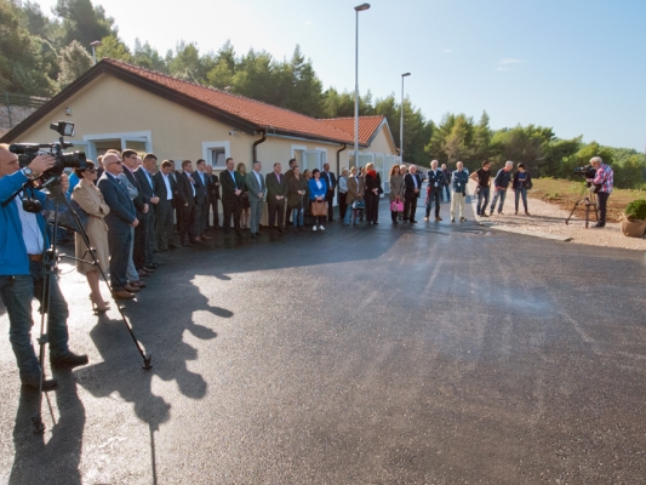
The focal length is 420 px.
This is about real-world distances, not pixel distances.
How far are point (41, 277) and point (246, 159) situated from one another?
357 inches

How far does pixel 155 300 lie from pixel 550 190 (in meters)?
28.0

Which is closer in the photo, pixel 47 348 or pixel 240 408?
pixel 240 408

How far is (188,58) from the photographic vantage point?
177 ft

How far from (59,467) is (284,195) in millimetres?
9269

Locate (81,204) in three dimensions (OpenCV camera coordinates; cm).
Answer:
(-289, -46, 488)

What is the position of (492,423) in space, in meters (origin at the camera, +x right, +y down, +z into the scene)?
(1.17, 1.26, 3.00)

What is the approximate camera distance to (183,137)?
12.5 m

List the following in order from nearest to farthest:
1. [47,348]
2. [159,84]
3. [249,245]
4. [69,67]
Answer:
[47,348], [249,245], [159,84], [69,67]

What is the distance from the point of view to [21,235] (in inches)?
129

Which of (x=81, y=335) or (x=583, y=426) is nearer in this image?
(x=583, y=426)

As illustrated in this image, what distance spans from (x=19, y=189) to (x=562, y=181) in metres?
46.3

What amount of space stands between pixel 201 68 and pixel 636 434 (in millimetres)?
56011

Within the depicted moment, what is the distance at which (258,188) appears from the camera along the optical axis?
10719mm

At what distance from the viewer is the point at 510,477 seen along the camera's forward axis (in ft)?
8.17

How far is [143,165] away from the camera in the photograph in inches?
309

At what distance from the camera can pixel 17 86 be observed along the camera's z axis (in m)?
29.9

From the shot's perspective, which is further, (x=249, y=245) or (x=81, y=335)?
(x=249, y=245)

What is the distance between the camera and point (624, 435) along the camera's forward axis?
291 cm

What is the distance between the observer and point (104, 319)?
4.95m

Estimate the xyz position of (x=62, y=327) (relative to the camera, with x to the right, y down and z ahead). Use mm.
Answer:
(-2415, 789, 3763)

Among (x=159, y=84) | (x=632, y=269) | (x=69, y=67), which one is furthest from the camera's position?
(x=69, y=67)

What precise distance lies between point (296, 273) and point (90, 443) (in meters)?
4.56
